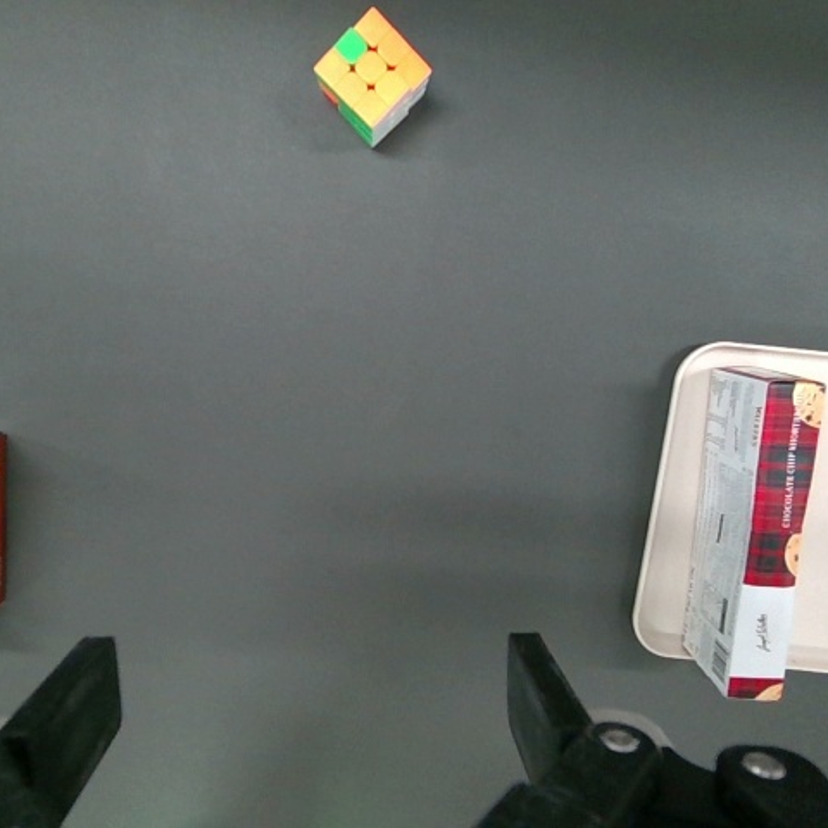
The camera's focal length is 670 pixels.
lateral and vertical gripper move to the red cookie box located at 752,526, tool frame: 11in to the right, 3in down.
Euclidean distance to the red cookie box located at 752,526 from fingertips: 16in.
